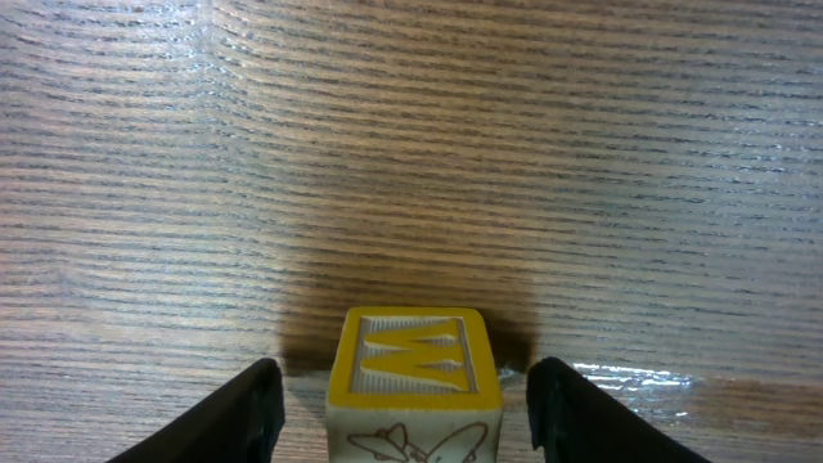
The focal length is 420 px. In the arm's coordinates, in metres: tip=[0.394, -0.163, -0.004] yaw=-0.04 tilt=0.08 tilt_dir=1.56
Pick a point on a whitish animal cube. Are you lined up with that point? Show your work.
Whitish animal cube: at (416, 399)
Spot straight below the gripper: (408, 363)
Offset right in the picture ≈ 0.002 m
Offset up in the picture ≈ 0.015 m, after correcting for the viewing angle (in raw pixels, the point is below the landing spot)
Picture right, in the arm's axes = (cos(yaw), sin(yaw)) = (cos(-0.04), sin(-0.04)) = (0.999, -0.040)
Picture up, in the arm's axes = (-sin(yaw), cos(yaw)) = (0.040, 0.999)
Move = offset right * picture right + offset up * picture up = 0.002 * (0.999, -0.040) + 0.015 * (0.040, 0.999) = (0.003, 0.015) m
New position = tip + move = (0.394, -0.163) + (0.003, 0.015) = (0.397, -0.148) m
Length of the move = sqrt(0.003^2 + 0.015^2) = 0.015 m
Lined up (within 0.02 m)? 0.015 < 0.02, so yes
